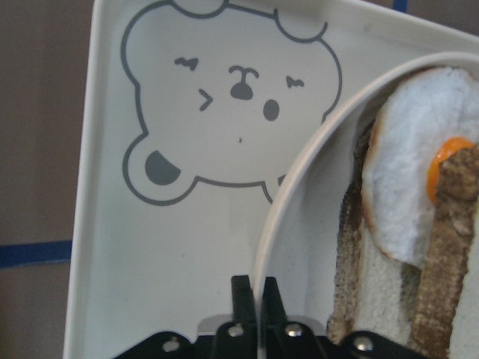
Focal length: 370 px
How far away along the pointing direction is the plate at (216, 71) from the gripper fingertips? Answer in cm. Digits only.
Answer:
3.3
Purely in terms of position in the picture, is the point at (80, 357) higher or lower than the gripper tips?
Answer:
lower
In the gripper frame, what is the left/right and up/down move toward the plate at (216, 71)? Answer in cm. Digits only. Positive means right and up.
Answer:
(-1.6, 10.1)
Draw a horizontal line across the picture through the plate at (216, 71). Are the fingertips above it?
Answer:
no
